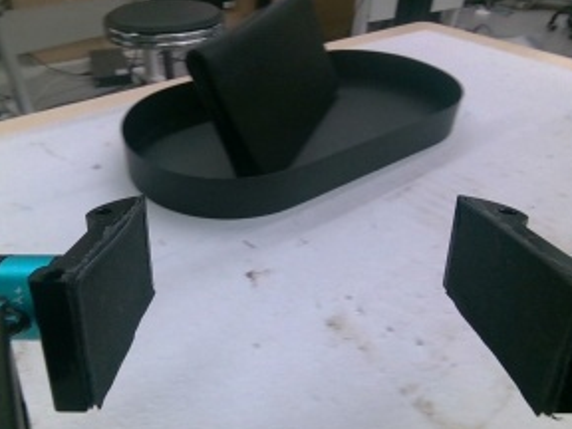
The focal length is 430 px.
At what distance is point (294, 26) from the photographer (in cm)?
34.0

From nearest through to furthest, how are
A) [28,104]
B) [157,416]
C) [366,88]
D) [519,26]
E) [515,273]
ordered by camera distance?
[515,273]
[157,416]
[366,88]
[28,104]
[519,26]

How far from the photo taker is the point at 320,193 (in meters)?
0.285

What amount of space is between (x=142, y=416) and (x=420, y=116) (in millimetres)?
332

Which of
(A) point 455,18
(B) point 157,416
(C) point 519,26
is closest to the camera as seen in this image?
(B) point 157,416

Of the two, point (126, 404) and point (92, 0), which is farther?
point (92, 0)

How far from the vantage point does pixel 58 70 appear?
2076 mm

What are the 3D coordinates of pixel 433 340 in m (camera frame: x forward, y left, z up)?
(0.200, -0.067, -0.058)

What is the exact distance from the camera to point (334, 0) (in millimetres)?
2345

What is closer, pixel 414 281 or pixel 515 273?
pixel 515 273

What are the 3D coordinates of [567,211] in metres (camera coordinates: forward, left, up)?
(0.289, -0.182, 0.002)

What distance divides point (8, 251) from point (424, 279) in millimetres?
227

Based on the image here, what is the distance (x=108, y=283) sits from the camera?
0.255ft

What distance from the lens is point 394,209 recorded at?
279 millimetres

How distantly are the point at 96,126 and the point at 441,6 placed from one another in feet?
7.902

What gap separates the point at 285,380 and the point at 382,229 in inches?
4.65

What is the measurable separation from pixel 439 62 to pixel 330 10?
2088mm

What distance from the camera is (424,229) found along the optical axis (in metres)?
0.265

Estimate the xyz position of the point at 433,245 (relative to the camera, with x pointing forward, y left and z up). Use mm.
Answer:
(253, -85, -18)

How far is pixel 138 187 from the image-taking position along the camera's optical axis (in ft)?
0.915

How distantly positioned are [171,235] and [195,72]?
0.313 feet

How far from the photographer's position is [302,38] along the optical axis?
35.2 cm

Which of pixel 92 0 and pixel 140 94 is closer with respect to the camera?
pixel 140 94
